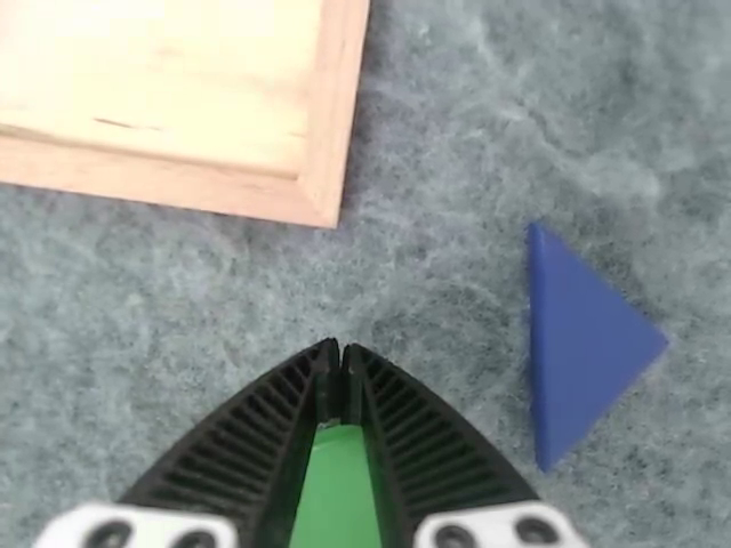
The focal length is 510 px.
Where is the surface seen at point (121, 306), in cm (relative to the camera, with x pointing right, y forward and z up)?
(-6.5, 13.1, -0.8)

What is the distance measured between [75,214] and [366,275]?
0.07 metres

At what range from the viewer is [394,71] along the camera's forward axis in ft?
0.41

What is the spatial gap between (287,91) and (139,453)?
102mm

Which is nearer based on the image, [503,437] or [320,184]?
[320,184]

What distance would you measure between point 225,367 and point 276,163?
5.5cm

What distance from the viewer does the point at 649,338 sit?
13.5 centimetres

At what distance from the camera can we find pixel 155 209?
12.7cm

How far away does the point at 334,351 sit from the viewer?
5.07 inches

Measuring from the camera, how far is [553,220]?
13.8cm

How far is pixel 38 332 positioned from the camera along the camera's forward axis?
13.0cm

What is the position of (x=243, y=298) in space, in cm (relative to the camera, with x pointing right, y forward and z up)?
(-3.4, 13.3, -0.6)

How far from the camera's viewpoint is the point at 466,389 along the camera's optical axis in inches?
5.67

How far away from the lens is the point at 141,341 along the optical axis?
0.13m

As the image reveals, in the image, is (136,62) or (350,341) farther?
(350,341)

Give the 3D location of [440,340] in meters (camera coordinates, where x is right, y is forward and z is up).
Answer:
(0.017, 0.141, -0.018)

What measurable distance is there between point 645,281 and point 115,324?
0.465 feet

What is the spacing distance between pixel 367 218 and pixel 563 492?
0.328 ft

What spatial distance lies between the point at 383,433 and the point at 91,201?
0.09 meters

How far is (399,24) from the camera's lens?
12.5cm
